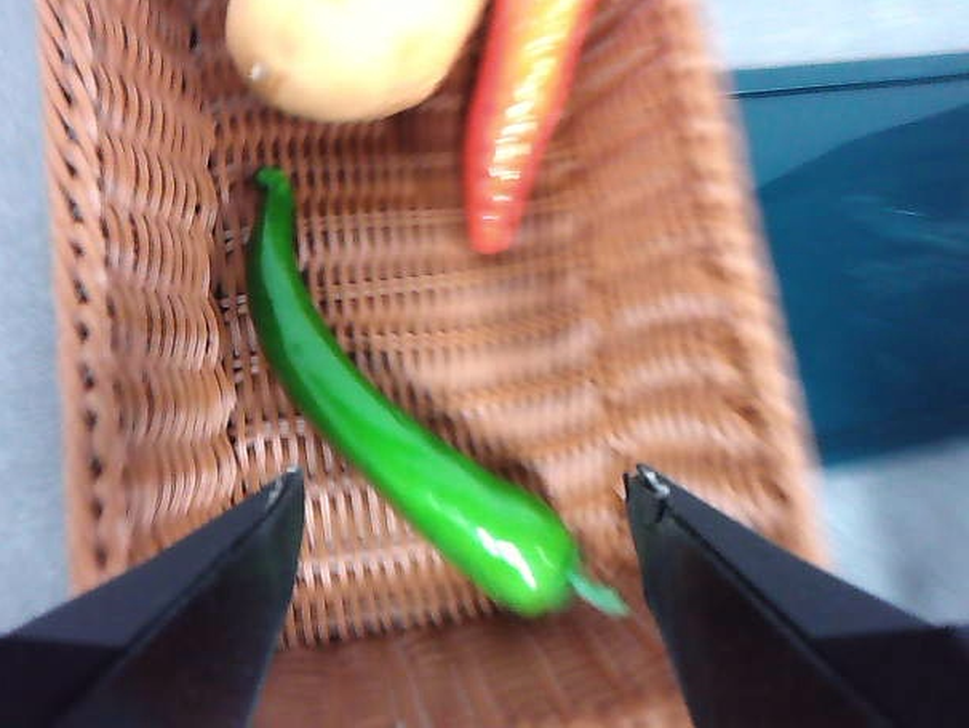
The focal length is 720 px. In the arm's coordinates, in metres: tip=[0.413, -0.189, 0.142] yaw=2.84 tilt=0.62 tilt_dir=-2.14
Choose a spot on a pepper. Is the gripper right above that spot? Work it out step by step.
Pepper: pixel (384, 432)
Where the gripper would land: (415, 503)
Gap right in the picture ≈ -0.010 m
Gap up in the picture ≈ 0.021 m
Picture right, in the arm's axes = (cos(yaw), sin(yaw)) = (cos(2.84), sin(2.84)) = (-0.955, 0.297)
Picture up, in the arm's axes = (-sin(yaw), cos(yaw)) = (-0.297, -0.955)
Move = gap right · picture right + gap up · picture up = -0.010 · (-0.955, 0.297) + 0.021 · (-0.297, -0.955) = (0.003, -0.023) m
Goal = tip + move = (0.413, -0.189) + (0.003, -0.023) = (0.416, -0.212) m
Distance to move = √(0.003² + (-0.023)²) = 0.023 m
Lined up (within 0.02 m)? 0.023 ≥ 0.02, so no
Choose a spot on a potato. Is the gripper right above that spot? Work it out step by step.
Potato: pixel (355, 34)
Where the gripper would land: (415, 503)
Gap right in the picture ≈ -0.022 m
Gap up in the picture ≈ 0.142 m
Picture right, in the arm's axes = (cos(yaw), sin(yaw)) = (cos(2.84), sin(2.84)) = (-0.955, 0.297)
Picture up, in the arm's axes = (-sin(yaw), cos(yaw)) = (-0.297, -0.955)
Move = gap right · picture right + gap up · picture up = -0.022 · (-0.955, 0.297) + 0.142 · (-0.297, -0.955) = (-0.021, -0.142) m
Goal = tip + move = (0.413, -0.189) + (-0.021, -0.142) = (0.392, -0.331) m
Distance to move = √((-0.021)² + (-0.142)²) = 0.144 m
Lined up (within 0.02 m)? 0.144 ≥ 0.02, so no
